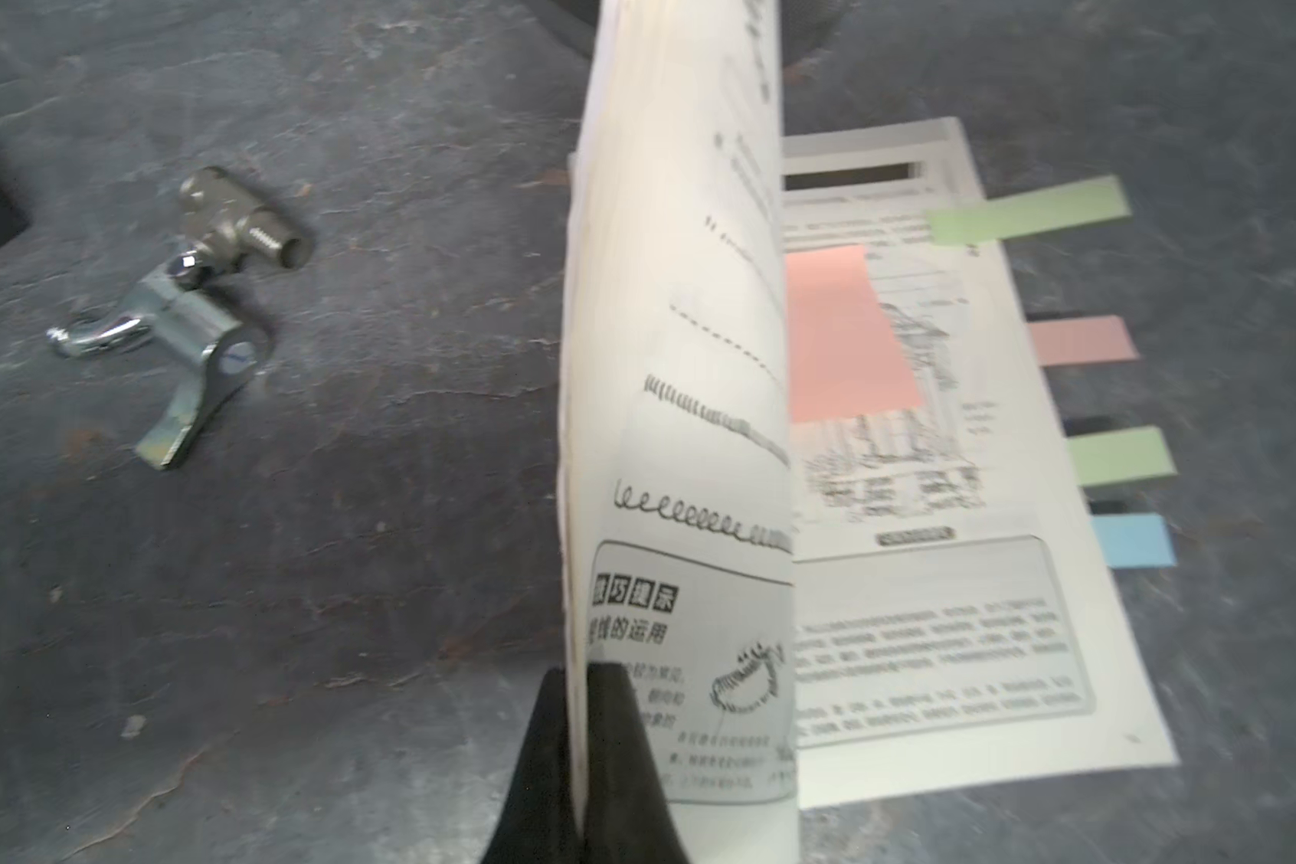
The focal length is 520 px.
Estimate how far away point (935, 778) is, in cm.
18.7
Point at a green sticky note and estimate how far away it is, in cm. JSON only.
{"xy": [1119, 456], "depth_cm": 21.9}
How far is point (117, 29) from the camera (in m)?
0.275
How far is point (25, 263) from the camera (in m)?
0.237
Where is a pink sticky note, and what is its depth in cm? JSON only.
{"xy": [849, 363], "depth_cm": 22.3}
